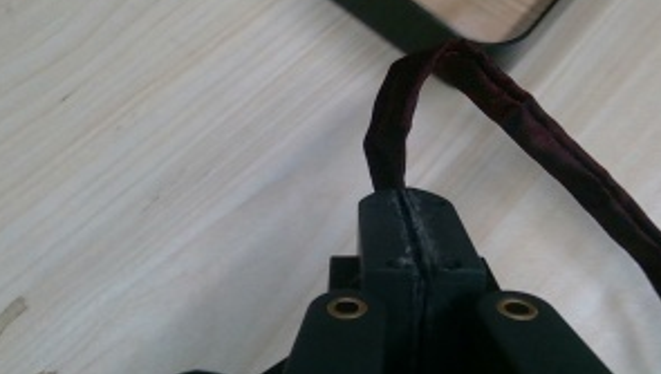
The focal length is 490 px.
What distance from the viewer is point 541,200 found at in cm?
17.8

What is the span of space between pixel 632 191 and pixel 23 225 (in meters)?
0.225

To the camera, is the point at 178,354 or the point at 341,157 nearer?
the point at 178,354

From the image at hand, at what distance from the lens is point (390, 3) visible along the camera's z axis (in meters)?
0.182

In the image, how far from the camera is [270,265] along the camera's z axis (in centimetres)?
17.2

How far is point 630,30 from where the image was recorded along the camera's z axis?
20.4cm

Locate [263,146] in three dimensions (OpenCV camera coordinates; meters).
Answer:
(-0.025, -0.015, 0.188)

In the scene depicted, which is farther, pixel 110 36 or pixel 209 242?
pixel 110 36

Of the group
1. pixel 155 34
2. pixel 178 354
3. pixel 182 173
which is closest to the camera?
pixel 178 354

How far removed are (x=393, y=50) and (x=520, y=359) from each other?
0.161 meters

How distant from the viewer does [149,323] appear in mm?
166

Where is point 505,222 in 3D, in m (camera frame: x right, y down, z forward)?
(0.064, 0.013, 0.175)

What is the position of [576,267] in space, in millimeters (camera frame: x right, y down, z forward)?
(89, 29, 169)

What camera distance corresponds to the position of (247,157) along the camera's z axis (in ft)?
0.611

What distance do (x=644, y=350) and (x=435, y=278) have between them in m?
0.126

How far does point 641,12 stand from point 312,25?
0.145m

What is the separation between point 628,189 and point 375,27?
11.8 cm

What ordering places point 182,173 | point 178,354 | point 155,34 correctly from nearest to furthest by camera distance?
point 178,354
point 182,173
point 155,34

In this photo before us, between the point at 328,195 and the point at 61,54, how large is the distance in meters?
0.125

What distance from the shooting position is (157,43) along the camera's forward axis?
0.206 meters

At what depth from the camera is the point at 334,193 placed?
18.0 centimetres

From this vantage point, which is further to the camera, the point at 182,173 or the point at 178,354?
the point at 182,173

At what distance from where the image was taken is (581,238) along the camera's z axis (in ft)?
0.565
